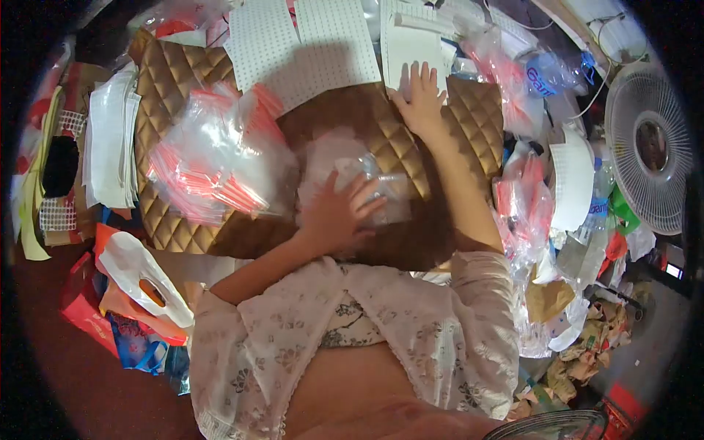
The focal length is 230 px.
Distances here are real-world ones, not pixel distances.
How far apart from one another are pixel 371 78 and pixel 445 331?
41.6 centimetres

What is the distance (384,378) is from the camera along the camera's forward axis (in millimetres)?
168

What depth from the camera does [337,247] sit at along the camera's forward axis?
0.354 m

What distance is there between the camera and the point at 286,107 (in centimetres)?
33.9

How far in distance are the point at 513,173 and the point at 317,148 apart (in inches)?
16.10

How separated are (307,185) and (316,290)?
6.93 inches

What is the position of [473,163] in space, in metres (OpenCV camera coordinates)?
(0.242, -0.128, 0.408)

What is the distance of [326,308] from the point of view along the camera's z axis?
0.233m

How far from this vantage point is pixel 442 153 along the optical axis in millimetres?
303

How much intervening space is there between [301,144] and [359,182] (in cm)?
11.6

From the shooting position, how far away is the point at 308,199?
1.170ft

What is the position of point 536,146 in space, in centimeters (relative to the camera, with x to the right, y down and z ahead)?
(42.8, -18.7, 38.3)

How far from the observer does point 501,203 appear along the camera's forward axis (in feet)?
1.312

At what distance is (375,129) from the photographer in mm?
374

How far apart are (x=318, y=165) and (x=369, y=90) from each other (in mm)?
175

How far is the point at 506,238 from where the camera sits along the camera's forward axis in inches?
15.35

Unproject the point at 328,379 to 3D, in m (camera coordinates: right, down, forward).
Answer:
(-0.024, 0.134, 0.163)

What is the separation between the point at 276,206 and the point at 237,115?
17.4cm
